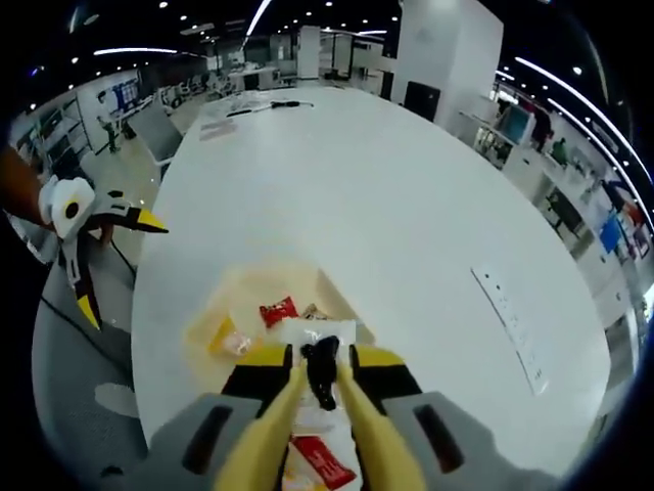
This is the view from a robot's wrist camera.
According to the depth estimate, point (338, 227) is 36 cm from the camera.
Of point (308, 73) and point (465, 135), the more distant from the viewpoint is point (308, 73).
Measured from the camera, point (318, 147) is 55 cm away.
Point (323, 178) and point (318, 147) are 16 cm apart.
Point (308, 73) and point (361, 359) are 634 cm apart.
